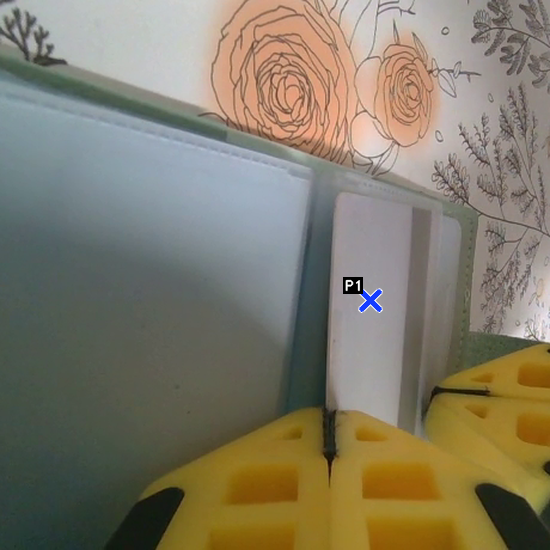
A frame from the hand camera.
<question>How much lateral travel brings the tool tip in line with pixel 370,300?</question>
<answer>Right 1.0 centimeters</answer>
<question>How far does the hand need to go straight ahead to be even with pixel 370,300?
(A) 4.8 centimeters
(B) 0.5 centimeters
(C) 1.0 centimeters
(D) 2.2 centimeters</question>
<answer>D</answer>
